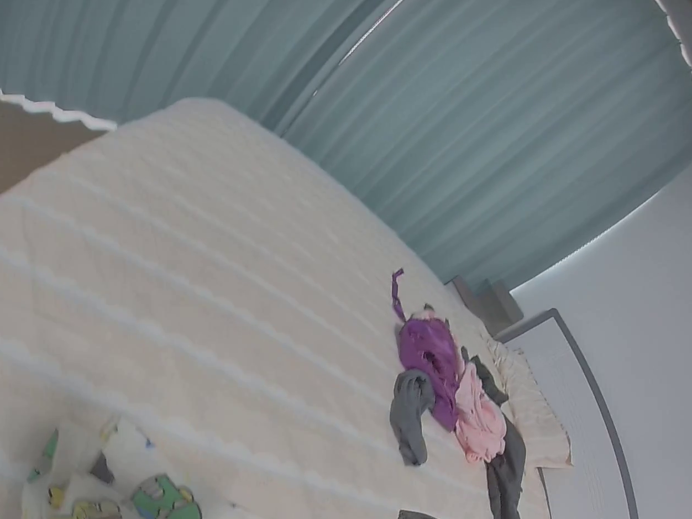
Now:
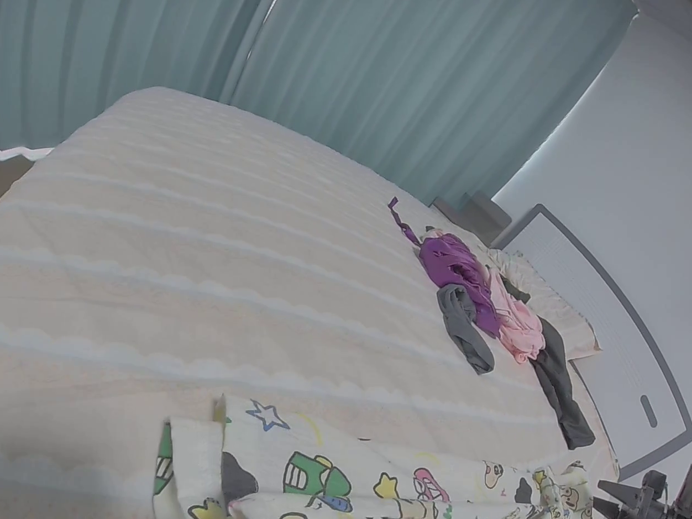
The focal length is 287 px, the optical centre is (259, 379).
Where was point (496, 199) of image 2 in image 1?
[514, 292]
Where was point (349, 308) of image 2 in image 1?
[280, 372]
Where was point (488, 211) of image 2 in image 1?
[503, 303]
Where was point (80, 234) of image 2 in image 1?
[59, 246]
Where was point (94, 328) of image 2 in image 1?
[34, 337]
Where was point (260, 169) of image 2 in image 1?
[265, 212]
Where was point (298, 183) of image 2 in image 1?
[299, 234]
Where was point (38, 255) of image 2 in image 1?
[18, 258]
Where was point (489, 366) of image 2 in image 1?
[418, 461]
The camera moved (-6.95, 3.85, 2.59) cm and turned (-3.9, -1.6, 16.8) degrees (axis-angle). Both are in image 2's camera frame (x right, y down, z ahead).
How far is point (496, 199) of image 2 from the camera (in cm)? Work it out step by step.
In image 1: (514, 292)
Lens distortion: too large to triangulate
Depth ~ 138.0 cm
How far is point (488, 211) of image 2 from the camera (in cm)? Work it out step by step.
In image 1: (503, 303)
Lens distortion: too large to triangulate
Depth ~ 137.5 cm
